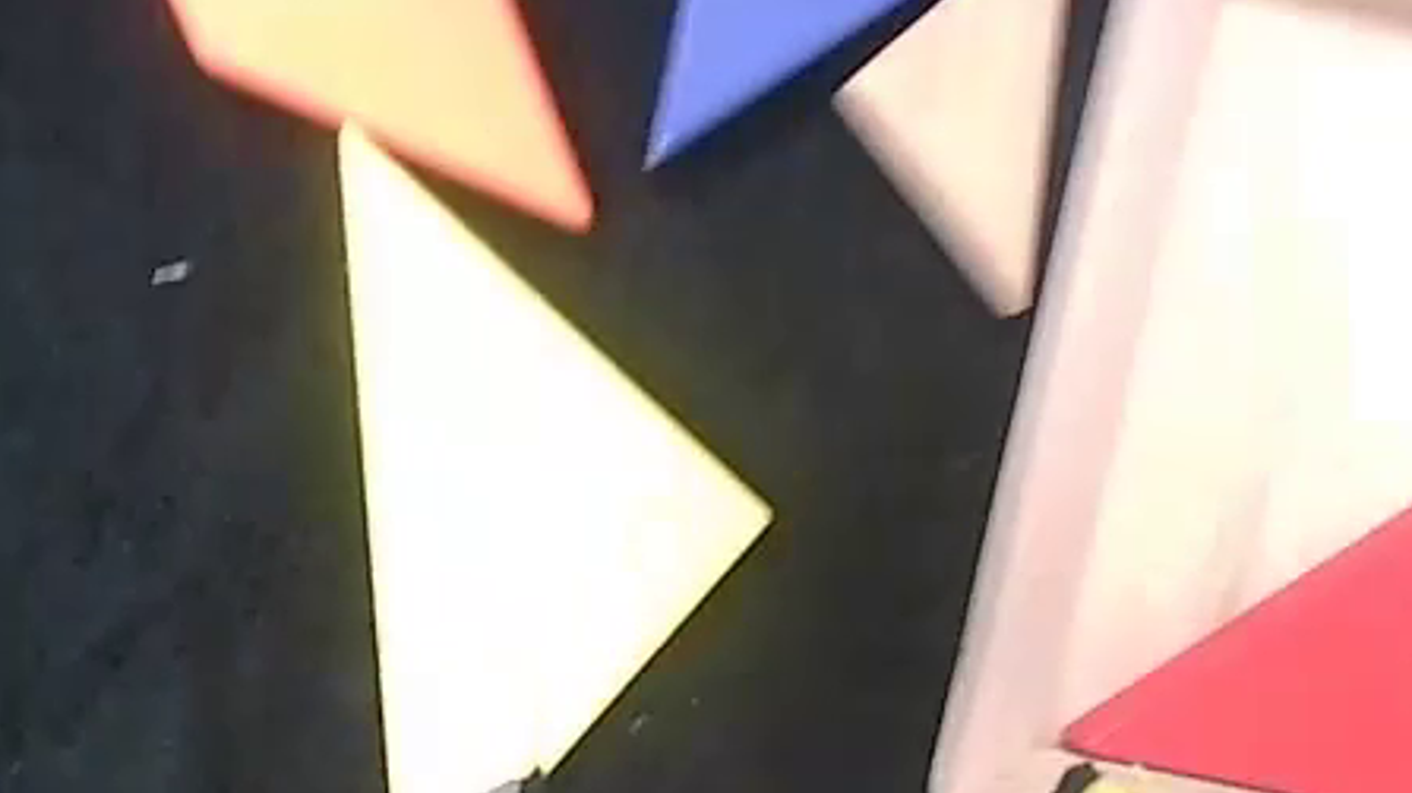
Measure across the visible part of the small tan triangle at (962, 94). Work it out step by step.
Real size ≈ 2.5 cm
Opposite edges: (849, 80), (1053, 106)
Size in the image = √((1053 - 849)² + (106 - 80)²) = 206 px
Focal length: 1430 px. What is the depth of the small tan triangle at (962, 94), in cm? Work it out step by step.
Depth = focal length · real size / size in the image = 1430 · 2.5 / 206 = 17.4 cm
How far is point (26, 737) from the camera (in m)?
0.178
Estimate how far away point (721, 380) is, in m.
0.179
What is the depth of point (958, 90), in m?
0.170
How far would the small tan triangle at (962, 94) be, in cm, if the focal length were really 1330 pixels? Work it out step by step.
Depth = focal length · real size / size in the image = 1330 · 2.5 / 206 = 16.1 cm
